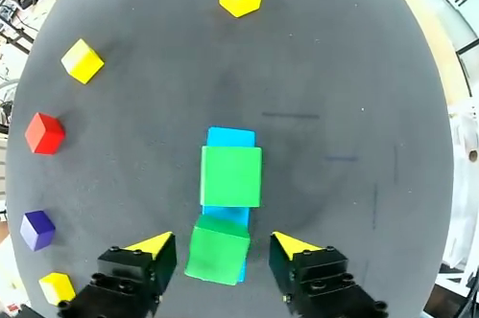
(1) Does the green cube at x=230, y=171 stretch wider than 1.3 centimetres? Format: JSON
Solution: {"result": true}
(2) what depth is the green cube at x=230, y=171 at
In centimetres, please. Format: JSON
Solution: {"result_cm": 10.0}
